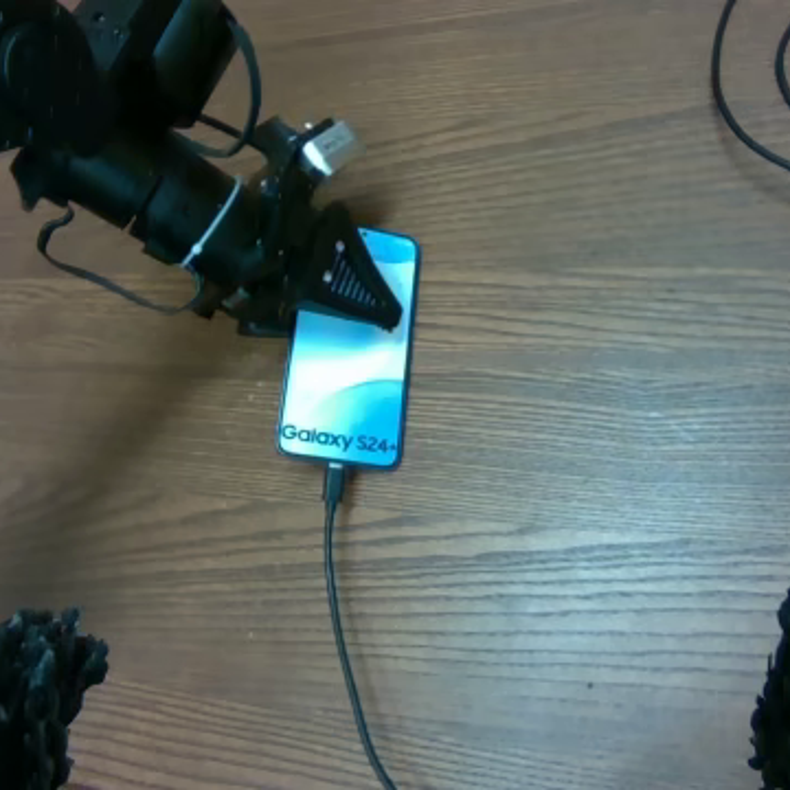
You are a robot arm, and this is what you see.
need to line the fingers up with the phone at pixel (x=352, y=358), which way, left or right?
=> Left.
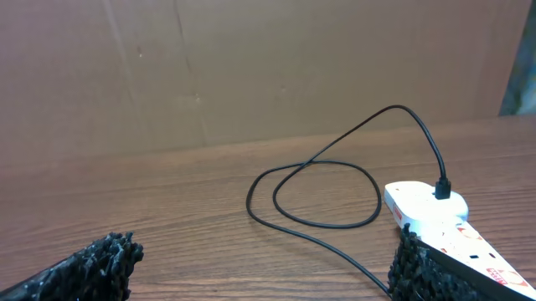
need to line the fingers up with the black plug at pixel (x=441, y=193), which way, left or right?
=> Right.
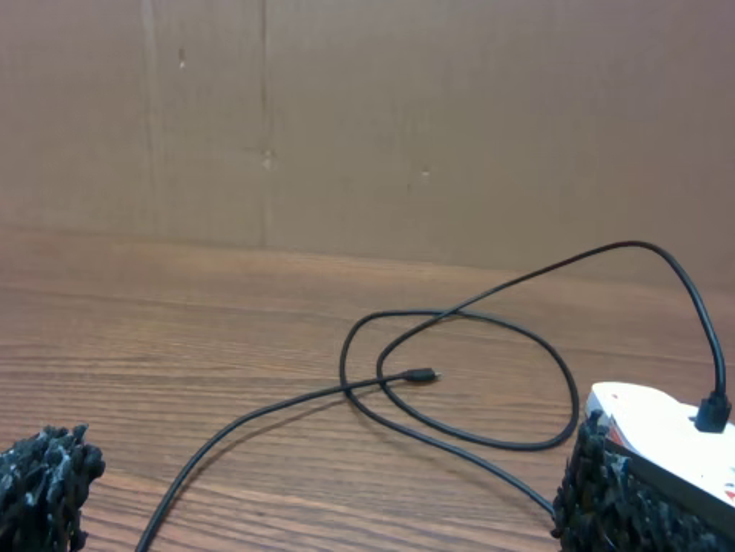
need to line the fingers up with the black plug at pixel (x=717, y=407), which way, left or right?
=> Right.
